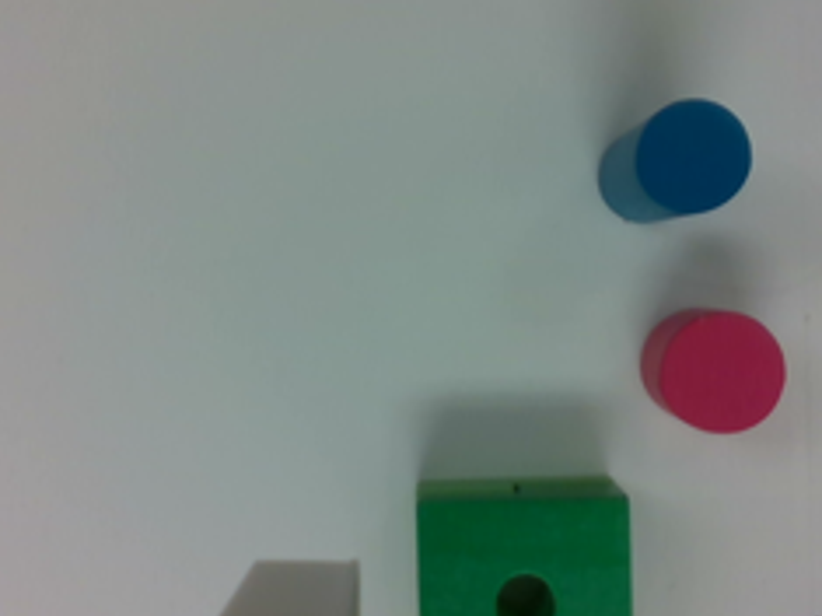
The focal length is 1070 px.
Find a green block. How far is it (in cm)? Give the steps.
Pixel: (522, 561)
Edge pixels: (421, 595), (631, 595)
Size in pixels = 631 - 421 = 210 px
Real size ≈ 5.9 cm
Depth = focal length × real size / size in pixels = 1070 × 5.9 / 210 = 30.1 cm
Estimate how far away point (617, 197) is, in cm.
30.7
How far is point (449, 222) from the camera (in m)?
0.327
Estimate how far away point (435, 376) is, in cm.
33.0
